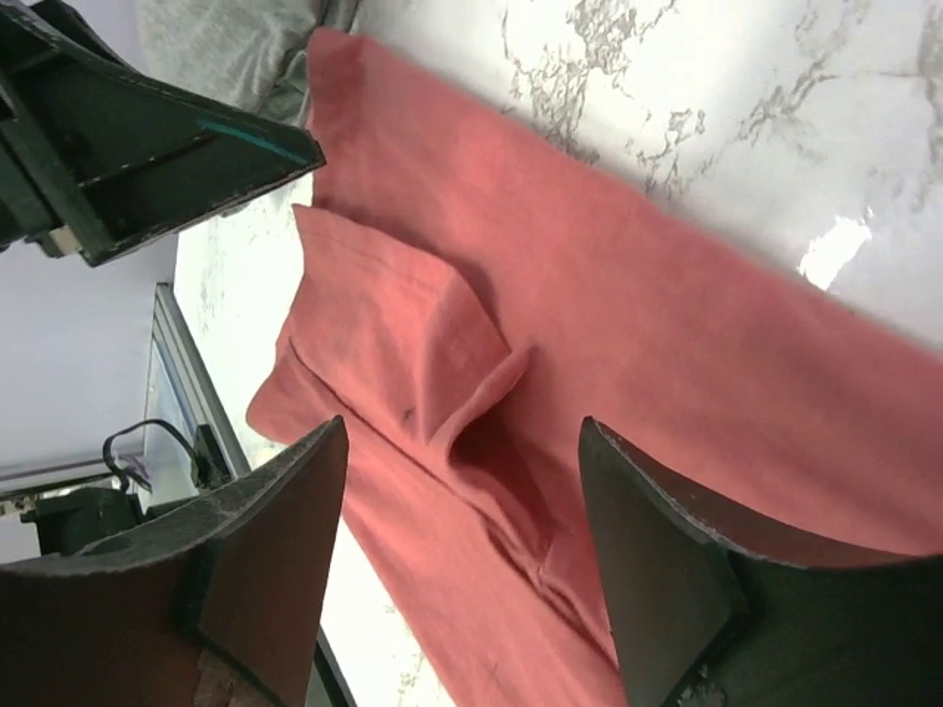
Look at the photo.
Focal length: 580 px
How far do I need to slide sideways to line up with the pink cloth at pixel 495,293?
Right 0.5 inches

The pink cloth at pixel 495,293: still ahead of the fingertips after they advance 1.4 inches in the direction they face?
Yes

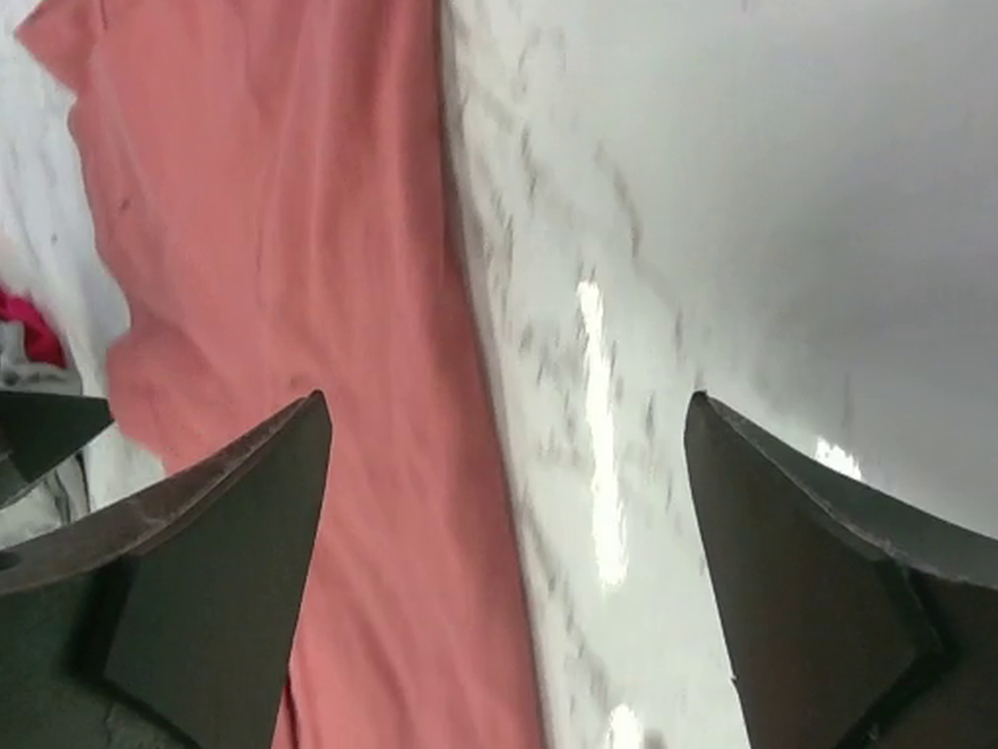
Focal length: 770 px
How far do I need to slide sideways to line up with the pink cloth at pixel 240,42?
Left 3.6 inches

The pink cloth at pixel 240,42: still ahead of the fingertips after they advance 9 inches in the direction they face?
No

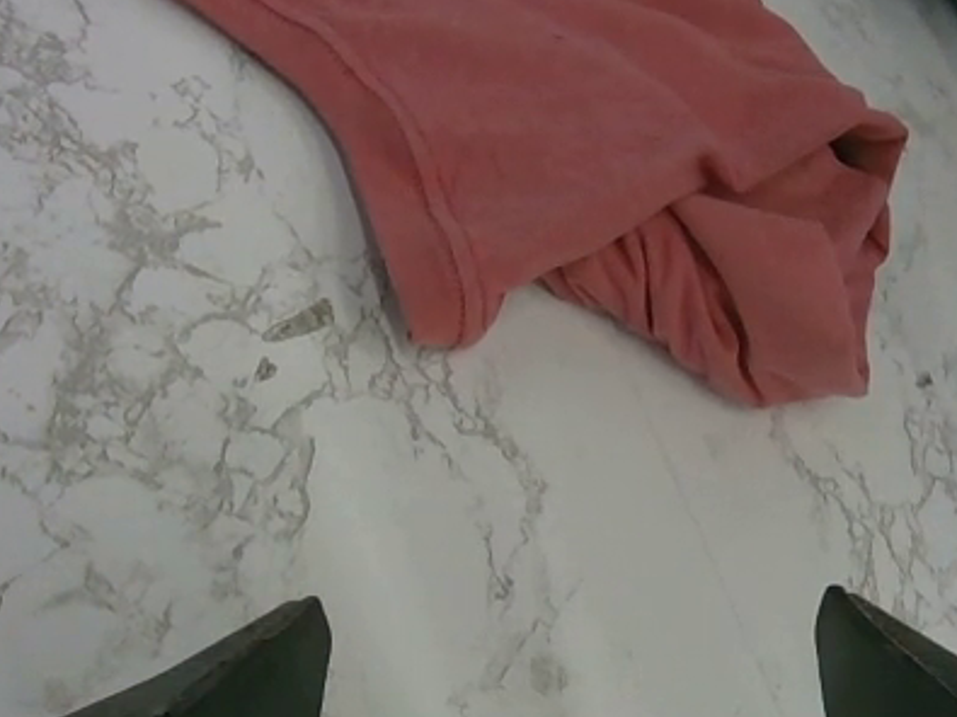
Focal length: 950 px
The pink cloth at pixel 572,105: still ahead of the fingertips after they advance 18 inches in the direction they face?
No

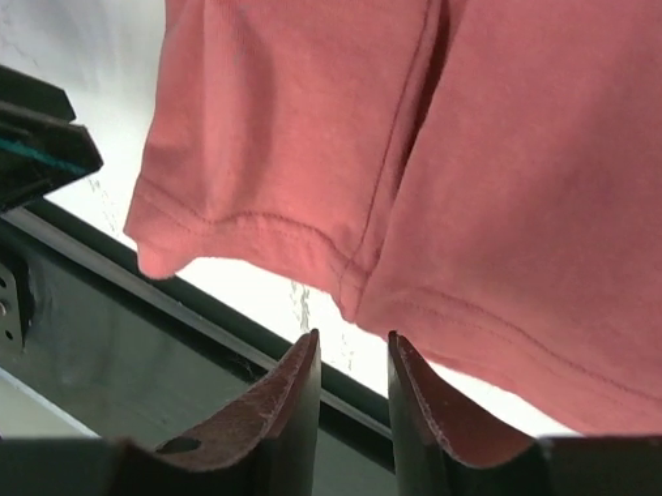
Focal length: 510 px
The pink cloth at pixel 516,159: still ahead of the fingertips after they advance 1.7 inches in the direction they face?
No

